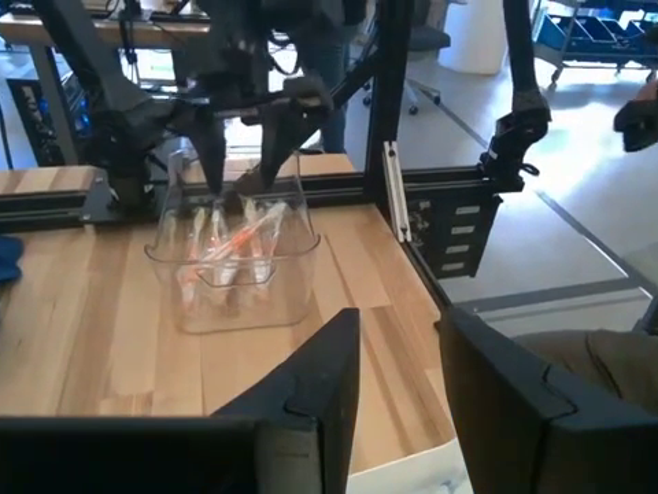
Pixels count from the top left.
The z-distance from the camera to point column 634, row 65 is 4.32 meters.
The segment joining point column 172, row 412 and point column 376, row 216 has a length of 0.41 meters.
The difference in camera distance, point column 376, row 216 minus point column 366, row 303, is 0.16 meters.
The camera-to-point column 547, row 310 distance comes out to 1.74 meters.
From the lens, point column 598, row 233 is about 2.21 meters away.
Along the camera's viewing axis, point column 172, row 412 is 0.41 meters out.
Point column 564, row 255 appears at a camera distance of 2.04 meters.
